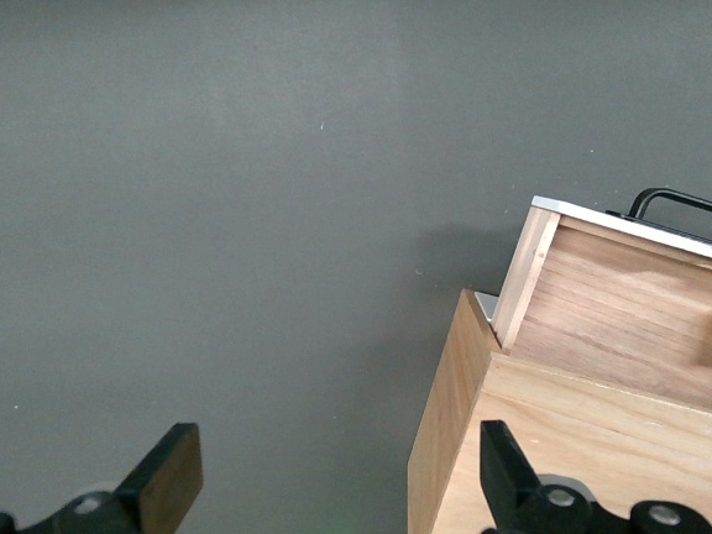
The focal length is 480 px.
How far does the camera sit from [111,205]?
60.6 centimetres

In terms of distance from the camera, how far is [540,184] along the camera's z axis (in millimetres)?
545

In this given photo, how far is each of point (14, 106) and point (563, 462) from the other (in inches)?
28.11

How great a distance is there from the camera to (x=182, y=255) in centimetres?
61.0

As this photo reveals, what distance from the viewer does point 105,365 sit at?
2.155 ft

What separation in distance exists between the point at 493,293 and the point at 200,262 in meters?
0.366

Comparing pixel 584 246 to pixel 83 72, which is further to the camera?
pixel 83 72

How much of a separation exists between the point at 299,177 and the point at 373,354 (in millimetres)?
239

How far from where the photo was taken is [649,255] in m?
0.427

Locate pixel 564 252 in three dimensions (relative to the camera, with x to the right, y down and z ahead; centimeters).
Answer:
(19.3, -1.3, 43.5)

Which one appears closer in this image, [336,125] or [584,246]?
[584,246]

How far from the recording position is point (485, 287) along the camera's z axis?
0.577 m

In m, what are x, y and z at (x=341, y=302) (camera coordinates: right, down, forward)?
(-0.017, 0.044, 0.601)

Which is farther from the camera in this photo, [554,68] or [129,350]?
[129,350]

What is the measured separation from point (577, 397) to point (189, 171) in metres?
0.485

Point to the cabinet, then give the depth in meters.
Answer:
(603, 446), 0.379 meters

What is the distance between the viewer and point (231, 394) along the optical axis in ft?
2.120

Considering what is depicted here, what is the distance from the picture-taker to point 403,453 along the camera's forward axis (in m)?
0.639
